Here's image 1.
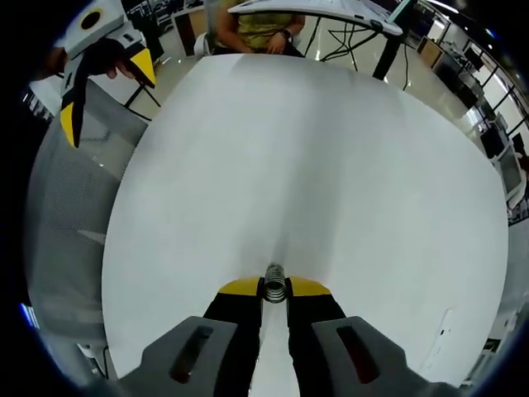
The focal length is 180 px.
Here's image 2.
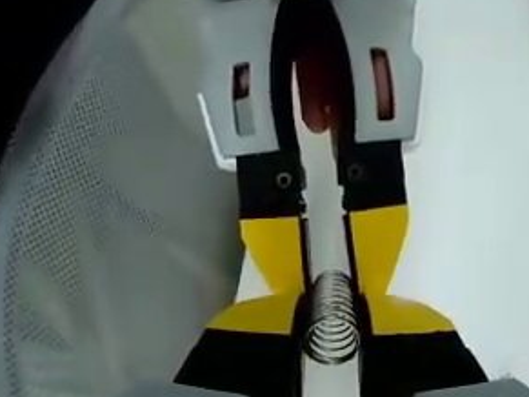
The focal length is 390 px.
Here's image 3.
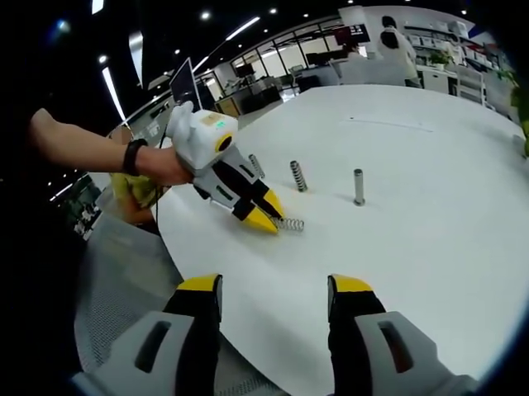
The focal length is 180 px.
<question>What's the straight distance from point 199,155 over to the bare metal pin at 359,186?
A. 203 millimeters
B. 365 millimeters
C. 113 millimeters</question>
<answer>A. 203 millimeters</answer>
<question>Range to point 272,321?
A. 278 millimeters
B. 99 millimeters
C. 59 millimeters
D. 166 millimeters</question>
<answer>D. 166 millimeters</answer>
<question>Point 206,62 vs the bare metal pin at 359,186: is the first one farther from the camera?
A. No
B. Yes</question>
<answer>B. Yes</answer>
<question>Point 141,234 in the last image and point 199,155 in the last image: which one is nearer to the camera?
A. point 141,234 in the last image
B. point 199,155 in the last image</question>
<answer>B. point 199,155 in the last image</answer>
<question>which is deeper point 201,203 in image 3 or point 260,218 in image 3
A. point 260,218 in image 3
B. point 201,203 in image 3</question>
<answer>B. point 201,203 in image 3</answer>
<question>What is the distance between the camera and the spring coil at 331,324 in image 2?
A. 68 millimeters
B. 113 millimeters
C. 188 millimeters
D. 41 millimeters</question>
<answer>B. 113 millimeters</answer>
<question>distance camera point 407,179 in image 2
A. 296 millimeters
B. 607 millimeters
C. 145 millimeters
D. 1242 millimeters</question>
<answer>A. 296 millimeters</answer>
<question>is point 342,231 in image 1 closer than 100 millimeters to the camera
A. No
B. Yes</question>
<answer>A. No</answer>
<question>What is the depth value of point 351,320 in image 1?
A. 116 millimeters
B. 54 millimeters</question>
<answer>B. 54 millimeters</answer>
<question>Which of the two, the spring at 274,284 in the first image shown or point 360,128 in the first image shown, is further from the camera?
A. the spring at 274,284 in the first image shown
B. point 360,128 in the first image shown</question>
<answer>B. point 360,128 in the first image shown</answer>
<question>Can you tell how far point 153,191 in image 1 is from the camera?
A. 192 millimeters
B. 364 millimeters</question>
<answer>A. 192 millimeters</answer>
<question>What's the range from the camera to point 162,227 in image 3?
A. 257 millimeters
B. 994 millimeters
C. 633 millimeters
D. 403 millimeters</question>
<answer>D. 403 millimeters</answer>
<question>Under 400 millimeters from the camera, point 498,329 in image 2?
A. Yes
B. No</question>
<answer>A. Yes</answer>
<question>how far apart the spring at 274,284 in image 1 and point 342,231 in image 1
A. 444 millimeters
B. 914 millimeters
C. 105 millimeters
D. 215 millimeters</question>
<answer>C. 105 millimeters</answer>
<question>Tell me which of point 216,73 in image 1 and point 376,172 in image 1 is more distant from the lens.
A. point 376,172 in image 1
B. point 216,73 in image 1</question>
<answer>B. point 216,73 in image 1</answer>
